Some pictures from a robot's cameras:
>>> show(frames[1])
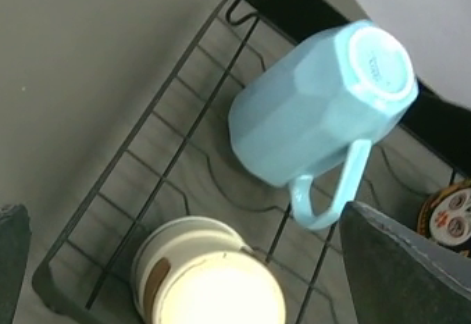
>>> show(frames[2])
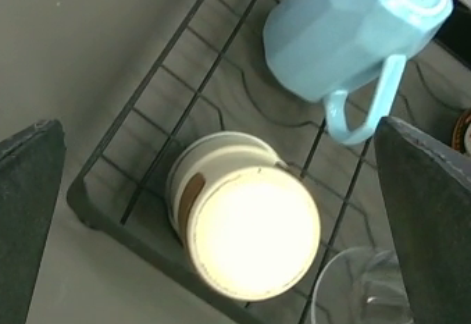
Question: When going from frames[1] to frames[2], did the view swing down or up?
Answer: Down

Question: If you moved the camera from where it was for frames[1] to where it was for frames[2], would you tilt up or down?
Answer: Down

